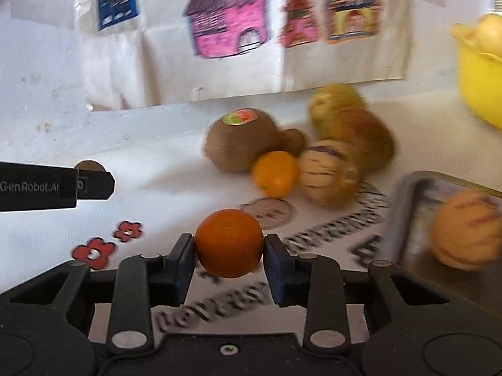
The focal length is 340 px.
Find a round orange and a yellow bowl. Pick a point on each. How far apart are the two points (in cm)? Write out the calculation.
Round orange: pixel (229, 240), depth: about 13.2 cm
Yellow bowl: pixel (495, 82), depth: about 28.2 cm
Difference in the image plane: about 31.9 cm
Depth difference = 28.2 - 13.2 = 15.0 cm
Distance = sqrt(difference in the image plane^2 + depth difference^2) = sqrt(31.9^2 + 15.0^2) = 35.3 cm
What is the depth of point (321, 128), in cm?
27.1
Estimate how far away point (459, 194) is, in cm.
17.7
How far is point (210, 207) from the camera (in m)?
0.25
